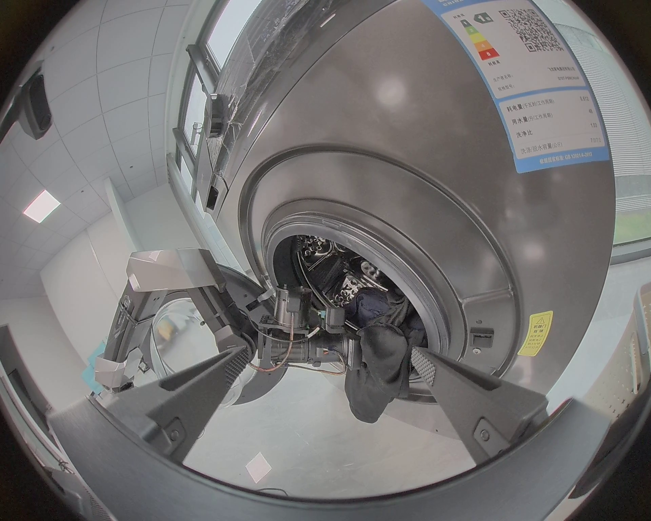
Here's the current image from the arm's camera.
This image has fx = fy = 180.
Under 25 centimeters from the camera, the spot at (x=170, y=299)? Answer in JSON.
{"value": false}
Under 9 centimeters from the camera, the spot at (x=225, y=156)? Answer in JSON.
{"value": false}
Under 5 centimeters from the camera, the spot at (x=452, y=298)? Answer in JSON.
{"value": false}
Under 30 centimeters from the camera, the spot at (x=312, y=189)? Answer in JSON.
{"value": true}
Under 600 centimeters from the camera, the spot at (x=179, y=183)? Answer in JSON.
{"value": true}
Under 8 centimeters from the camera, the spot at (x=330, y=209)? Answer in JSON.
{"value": false}
